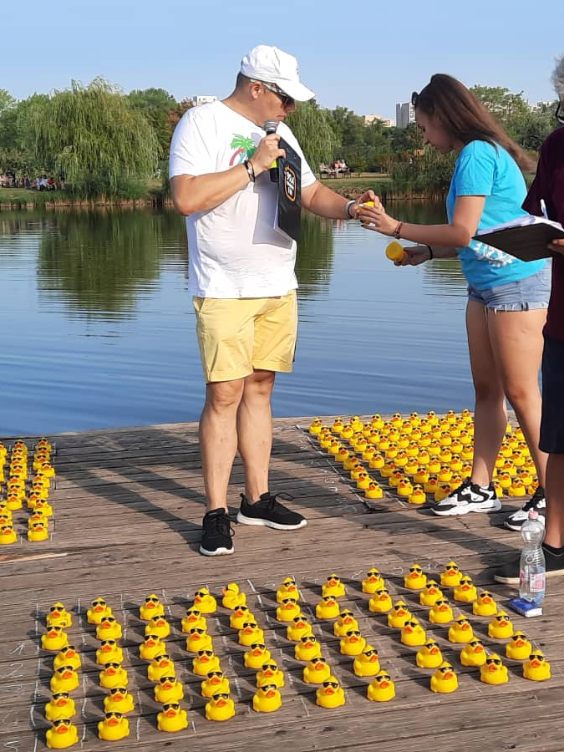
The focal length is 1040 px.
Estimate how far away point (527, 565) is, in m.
3.82
